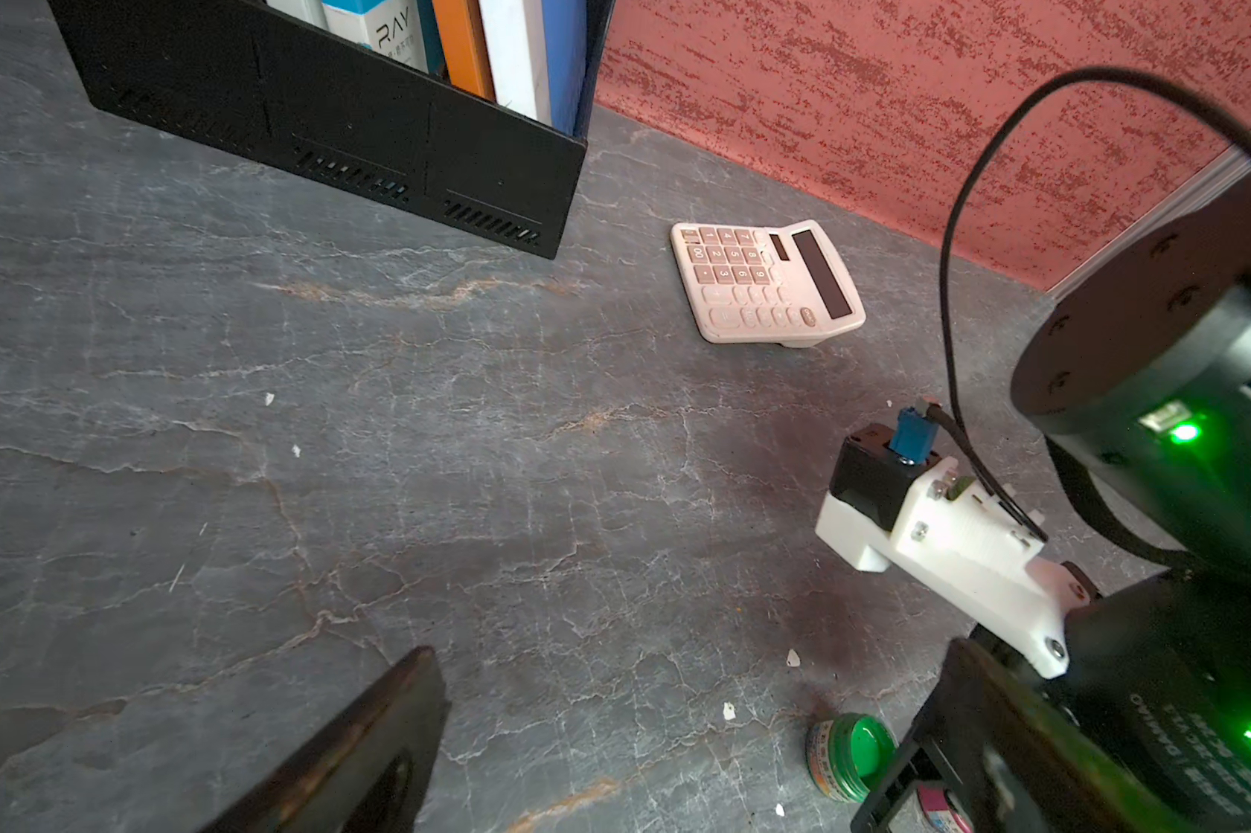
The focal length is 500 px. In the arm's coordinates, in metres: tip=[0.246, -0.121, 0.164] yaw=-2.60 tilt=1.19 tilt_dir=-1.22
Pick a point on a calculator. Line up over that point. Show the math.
Calculator: pixel (768, 282)
Where the gripper would land: (528, 747)
Gap right in the picture ≈ 0.131 m
Gap up in the picture ≈ 0.304 m
Picture right, in the arm's axes = (cos(yaw), sin(yaw)) = (cos(-2.60), sin(-2.60)) = (-0.857, -0.516)
Picture up, in the arm's axes = (-sin(yaw), cos(yaw)) = (0.516, -0.857)
Move = gap right · picture right + gap up · picture up = 0.131 · (-0.857, -0.516) + 0.304 · (0.516, -0.857) = (0.045, -0.328) m
New position = tip + move = (0.246, -0.121) + (0.045, -0.328) = (0.291, -0.449) m
Distance to move = √(0.045² + (-0.328)²) = 0.331 m
Lined up to begin with (within 0.02 m)? 0.331 ≥ 0.02, so no
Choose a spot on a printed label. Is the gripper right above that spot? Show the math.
Printed label: pixel (386, 28)
Where the gripper would land: (528, 747)
Gap right in the picture ≈ -0.152 m
Gap up in the picture ≈ 0.288 m
Picture right, in the arm's axes = (cos(yaw), sin(yaw)) = (cos(-2.60), sin(-2.60)) = (-0.857, -0.516)
Picture up, in the arm's axes = (-sin(yaw), cos(yaw)) = (0.516, -0.857)
Move = gap right · picture right + gap up · picture up = -0.152 · (-0.857, -0.516) + 0.288 · (0.516, -0.857) = (0.279, -0.168) m
New position = tip + move = (0.246, -0.121) + (0.279, -0.168) = (0.525, -0.289) m
Distance to move = √(0.279² + (-0.168)²) = 0.326 m
Lined up (within 0.02 m)? 0.326 ≥ 0.02, so no
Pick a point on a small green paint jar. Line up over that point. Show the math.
Small green paint jar: pixel (848, 744)
Where the gripper would land: (528, 747)
Gap right in the picture ≈ 0.139 m
Gap up in the picture ≈ 0.004 m
Picture right, in the arm's axes = (cos(yaw), sin(yaw)) = (cos(-2.60), sin(-2.60)) = (-0.857, -0.516)
Picture up, in the arm's axes = (-sin(yaw), cos(yaw)) = (0.516, -0.857)
Move = gap right · picture right + gap up · picture up = 0.139 · (-0.857, -0.516) + 0.004 · (0.516, -0.857) = (-0.117, -0.075) m
New position = tip + move = (0.246, -0.121) + (-0.117, -0.075) = (0.129, -0.196) m
Distance to move = √((-0.117)² + (-0.075)²) = 0.139 m
Lined up to begin with (within 0.02 m)? 0.139 ≥ 0.02, so no
